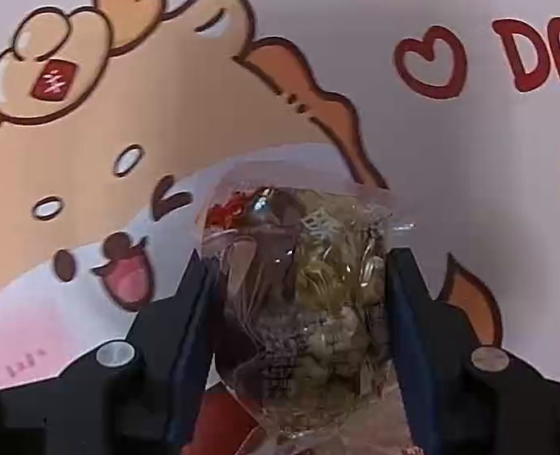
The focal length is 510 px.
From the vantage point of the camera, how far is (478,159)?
0.162 metres

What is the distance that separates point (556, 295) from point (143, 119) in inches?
6.02

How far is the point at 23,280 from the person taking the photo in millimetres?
147

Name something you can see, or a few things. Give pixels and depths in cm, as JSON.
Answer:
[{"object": "printed tablecloth", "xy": [216, 40], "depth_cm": 16.2}]

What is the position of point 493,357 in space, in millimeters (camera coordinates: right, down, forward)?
(35, 23, 78)

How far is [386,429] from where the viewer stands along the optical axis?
4.84 inches

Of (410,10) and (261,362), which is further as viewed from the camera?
(410,10)

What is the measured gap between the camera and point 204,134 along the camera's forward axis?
15.7cm

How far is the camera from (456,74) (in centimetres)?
16.6

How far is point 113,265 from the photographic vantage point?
15.0 cm

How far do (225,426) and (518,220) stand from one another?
116 mm

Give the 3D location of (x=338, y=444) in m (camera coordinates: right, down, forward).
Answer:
(0.014, 0.055, 0.119)

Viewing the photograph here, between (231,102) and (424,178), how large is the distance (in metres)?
0.068

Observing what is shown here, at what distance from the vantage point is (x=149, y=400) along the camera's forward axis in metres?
0.075

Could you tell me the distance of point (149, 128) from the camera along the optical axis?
0.156 metres

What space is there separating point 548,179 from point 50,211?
0.171 m

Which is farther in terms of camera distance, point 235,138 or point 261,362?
point 235,138
